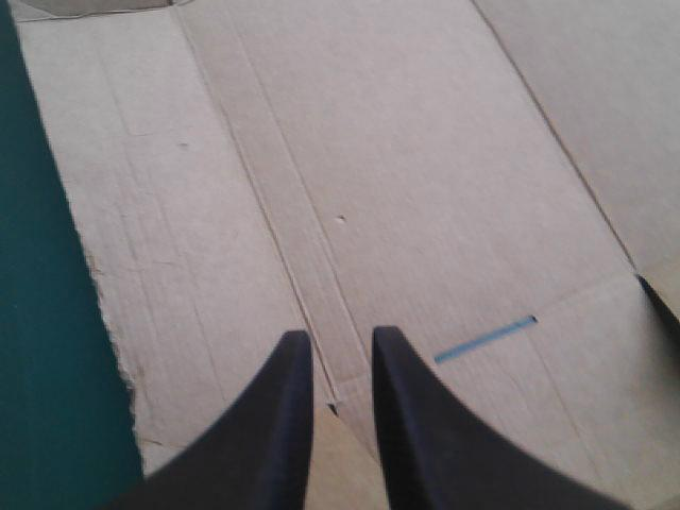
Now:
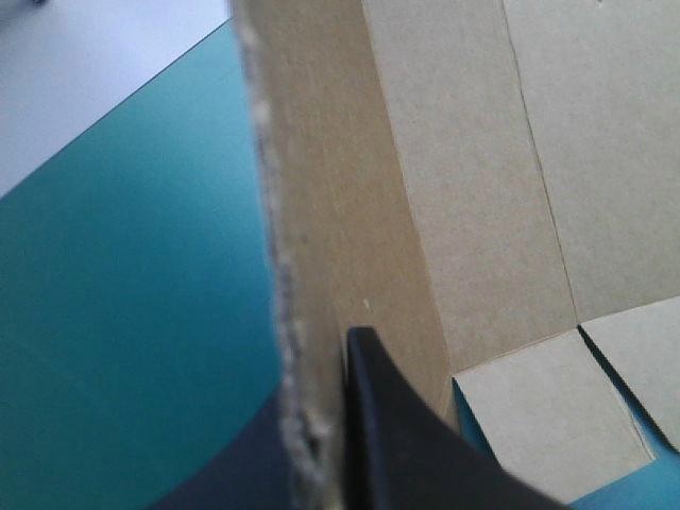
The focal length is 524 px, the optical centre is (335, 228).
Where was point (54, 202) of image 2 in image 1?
out of view
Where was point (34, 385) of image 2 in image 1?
out of view
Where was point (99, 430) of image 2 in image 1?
out of view
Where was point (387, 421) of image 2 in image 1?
on the gripper
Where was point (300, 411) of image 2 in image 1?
on the gripper
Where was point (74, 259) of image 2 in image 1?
out of view
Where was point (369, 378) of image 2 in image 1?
on the gripper
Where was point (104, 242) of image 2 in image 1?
out of view
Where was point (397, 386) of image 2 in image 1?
on the gripper
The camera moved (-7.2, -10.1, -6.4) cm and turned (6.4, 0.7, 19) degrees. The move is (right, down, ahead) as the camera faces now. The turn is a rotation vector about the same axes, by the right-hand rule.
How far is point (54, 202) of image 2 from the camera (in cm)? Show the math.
Same point in image 1: out of view, so can't triangulate
Estimated depth ≈ 49.2 cm
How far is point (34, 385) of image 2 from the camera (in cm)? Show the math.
Same point in image 1: out of view, so can't triangulate
Estimated depth ≈ 43.5 cm
